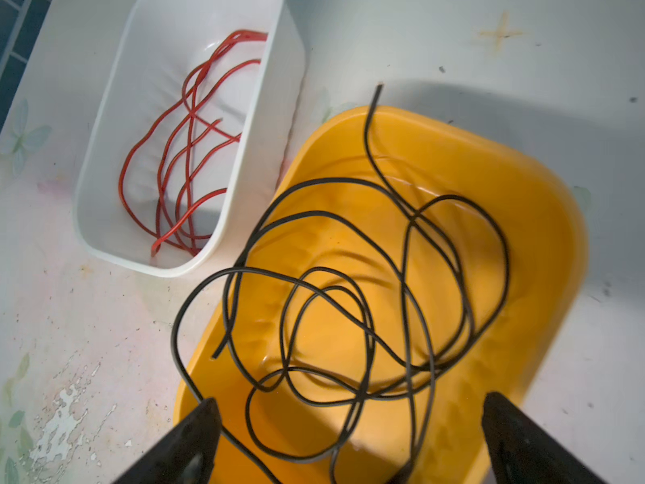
With the camera turning rightward, would whatever is at the centre of the current view leave the shot earlier or later than the white tub seen at (173, 32)?
=> later
With x increasing rightward, is the step dx from the yellow tub seen at (434, 160) to the image centre positive?
=> no
